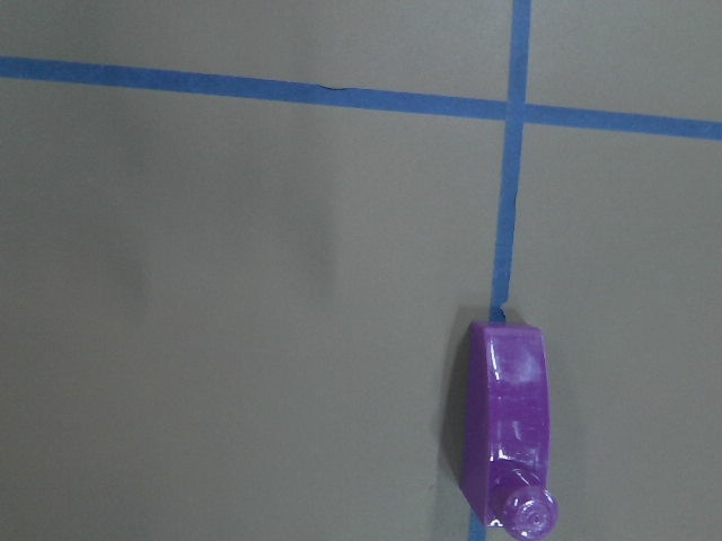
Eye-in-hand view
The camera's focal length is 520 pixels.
The range from the camera to pixel (362, 141) is 27.2 centimetres.
From where the picture was taken, pixel (562, 459) is about 29.5 centimetres away.
Pixel (362, 141) and pixel (562, 459) sit about 20.7 centimetres from each other.
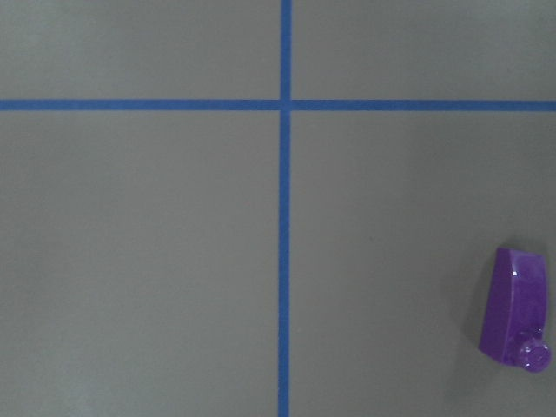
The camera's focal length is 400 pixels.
The range from the camera to pixel (222, 323) is 36.4 centimetres.
From where the picture was taken, pixel (465, 235) is about 36.8 centimetres away.
Pixel (222, 323) and pixel (306, 92) sit about 22.2 centimetres from each other.
